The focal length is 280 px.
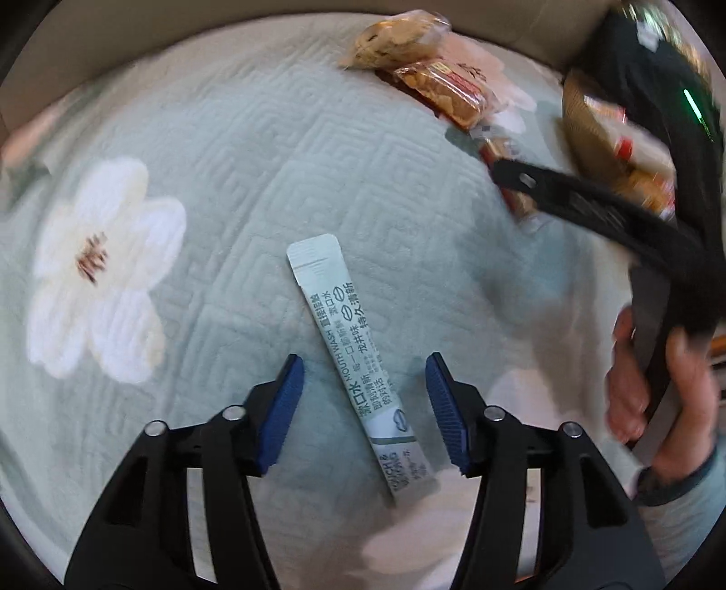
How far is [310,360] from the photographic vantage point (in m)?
0.119

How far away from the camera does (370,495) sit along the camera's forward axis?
0.364ft

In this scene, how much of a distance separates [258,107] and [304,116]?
3.3cm

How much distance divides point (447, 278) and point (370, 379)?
0.066m

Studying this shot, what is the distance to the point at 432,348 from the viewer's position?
13.4cm

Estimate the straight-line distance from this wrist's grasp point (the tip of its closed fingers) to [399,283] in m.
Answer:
0.044

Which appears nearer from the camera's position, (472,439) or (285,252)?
(472,439)

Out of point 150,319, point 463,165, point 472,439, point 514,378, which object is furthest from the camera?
point 463,165

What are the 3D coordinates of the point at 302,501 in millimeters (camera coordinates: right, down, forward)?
(-29, 98, 103)

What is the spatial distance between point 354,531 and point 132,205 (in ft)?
0.687

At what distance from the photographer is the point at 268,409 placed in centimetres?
8.1

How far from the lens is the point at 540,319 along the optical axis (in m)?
0.158

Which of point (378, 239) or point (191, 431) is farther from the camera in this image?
point (378, 239)

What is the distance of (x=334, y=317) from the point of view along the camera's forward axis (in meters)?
0.125

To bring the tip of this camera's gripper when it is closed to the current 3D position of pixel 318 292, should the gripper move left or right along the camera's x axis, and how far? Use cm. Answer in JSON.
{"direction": "left", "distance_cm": 2.0}

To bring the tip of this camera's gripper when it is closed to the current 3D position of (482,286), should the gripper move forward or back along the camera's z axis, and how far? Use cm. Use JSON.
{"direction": "forward", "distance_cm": 2.0}

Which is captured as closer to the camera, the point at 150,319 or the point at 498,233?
the point at 150,319

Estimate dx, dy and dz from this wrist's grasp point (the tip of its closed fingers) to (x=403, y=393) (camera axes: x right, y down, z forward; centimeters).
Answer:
(1.9, 1.3, -0.4)

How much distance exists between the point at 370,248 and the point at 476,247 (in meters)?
0.066

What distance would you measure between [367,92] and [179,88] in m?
0.142

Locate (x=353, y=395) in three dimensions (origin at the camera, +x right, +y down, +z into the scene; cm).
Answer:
(-0.4, 4.6, 11.8)

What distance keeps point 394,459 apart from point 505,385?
77 mm

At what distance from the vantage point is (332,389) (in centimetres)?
11.9

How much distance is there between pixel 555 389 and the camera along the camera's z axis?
150 millimetres

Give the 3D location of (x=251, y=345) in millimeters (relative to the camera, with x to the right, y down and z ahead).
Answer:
(-49, 23, 115)

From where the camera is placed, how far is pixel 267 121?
14.3 cm

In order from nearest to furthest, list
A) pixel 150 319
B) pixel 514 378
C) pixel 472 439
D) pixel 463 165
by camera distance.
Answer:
pixel 472 439 → pixel 150 319 → pixel 514 378 → pixel 463 165
